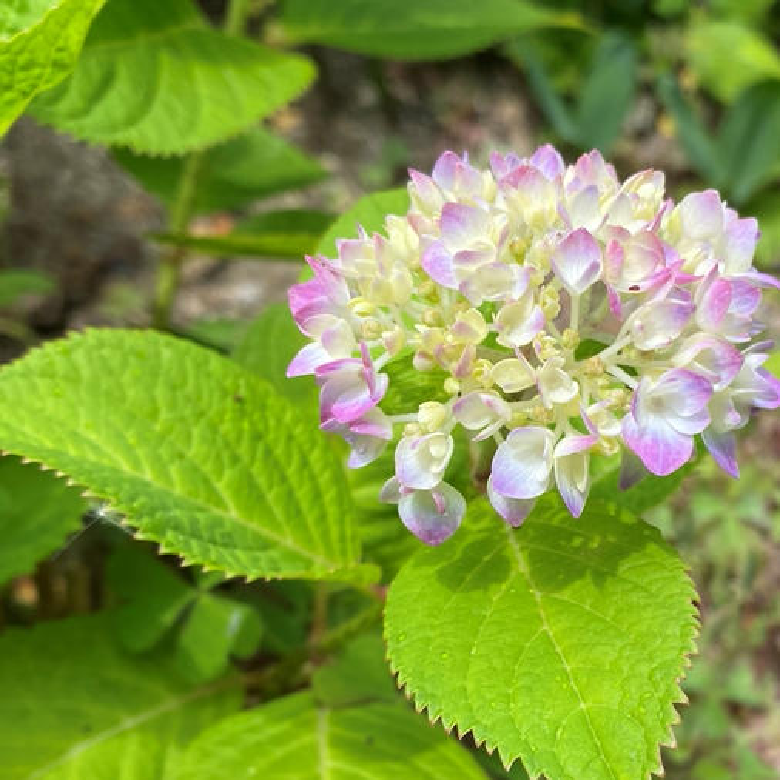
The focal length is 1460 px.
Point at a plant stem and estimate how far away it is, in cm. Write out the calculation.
Pixel: (176, 250)
Opposite edges: (158, 327), (196, 151)
Size in pixels = √((196 − 158)² + (327 − 151)²) = 180 px
True size ≈ 5.9 cm
Depth = focal length × true size ÷ size in pixels = 1460 × 5.9 ÷ 180 = 47.9 cm
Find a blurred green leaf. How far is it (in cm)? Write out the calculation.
Pixel: (228, 171)
Opposite edges: (119, 164), (321, 165)
Size in pixels = √((321 − 119)² + (165 − 164)²) = 202 px
True size ≈ 6.7 cm
Depth = focal length × true size ÷ size in pixels = 1460 × 6.7 ÷ 202 = 48.4 cm
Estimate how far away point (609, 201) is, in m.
0.293
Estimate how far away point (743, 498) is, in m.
0.547
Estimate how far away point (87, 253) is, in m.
0.668
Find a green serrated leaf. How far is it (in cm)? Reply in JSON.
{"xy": [552, 651], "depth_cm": 27.7}
